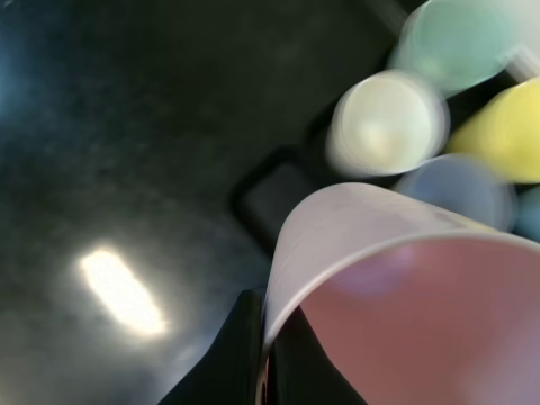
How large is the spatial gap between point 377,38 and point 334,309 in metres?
0.32

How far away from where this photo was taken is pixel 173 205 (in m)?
0.34

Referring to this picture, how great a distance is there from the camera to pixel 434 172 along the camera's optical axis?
0.881ft

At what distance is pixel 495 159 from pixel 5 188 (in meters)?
0.42

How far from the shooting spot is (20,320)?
31.3 centimetres

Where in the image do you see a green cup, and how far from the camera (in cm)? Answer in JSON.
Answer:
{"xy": [457, 41], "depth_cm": 28.3}

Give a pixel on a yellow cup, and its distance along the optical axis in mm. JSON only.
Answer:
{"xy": [537, 129], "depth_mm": 283}

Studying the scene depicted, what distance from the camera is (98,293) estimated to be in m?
0.32

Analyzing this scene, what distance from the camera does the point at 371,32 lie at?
371 mm

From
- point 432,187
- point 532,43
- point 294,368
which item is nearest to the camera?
point 294,368

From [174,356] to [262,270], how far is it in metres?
0.11

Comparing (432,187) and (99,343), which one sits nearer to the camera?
(432,187)

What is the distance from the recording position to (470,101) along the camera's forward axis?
1.105 feet

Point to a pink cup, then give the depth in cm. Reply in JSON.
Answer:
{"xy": [435, 295], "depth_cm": 12.5}

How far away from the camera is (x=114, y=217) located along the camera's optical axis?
13.07 inches

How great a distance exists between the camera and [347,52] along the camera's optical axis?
0.37 metres

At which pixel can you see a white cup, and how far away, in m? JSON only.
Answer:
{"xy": [387, 122], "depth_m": 0.284}

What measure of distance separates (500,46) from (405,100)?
8.0 centimetres

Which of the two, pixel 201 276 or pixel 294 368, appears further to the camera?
pixel 201 276

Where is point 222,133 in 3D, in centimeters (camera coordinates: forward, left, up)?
(35.0, 4.7, 6.7)

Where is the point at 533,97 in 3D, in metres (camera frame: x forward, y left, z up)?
(0.276, -0.191, 0.076)

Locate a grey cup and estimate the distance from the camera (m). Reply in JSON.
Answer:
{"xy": [452, 191], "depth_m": 0.266}
